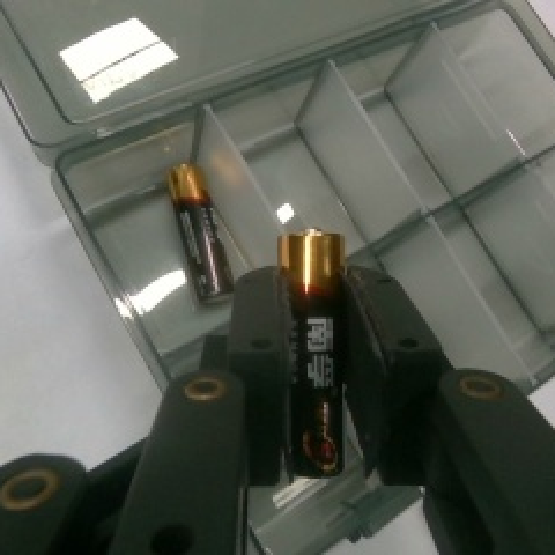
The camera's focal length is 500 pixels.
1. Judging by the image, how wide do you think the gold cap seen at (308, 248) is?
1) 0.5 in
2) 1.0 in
1
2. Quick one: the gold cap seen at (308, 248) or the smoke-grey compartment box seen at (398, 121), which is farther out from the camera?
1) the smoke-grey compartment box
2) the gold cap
1
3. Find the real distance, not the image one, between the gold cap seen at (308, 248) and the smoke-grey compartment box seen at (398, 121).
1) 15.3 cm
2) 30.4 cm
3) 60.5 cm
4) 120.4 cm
1
